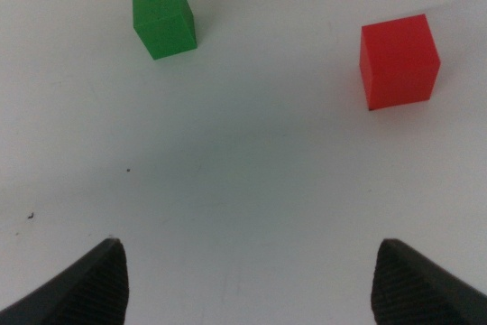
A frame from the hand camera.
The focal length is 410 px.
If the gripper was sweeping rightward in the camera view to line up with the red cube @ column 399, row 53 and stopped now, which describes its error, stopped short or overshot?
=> stopped short
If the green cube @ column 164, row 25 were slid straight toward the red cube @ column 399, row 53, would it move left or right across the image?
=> right
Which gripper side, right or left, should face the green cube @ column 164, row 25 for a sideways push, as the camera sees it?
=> left
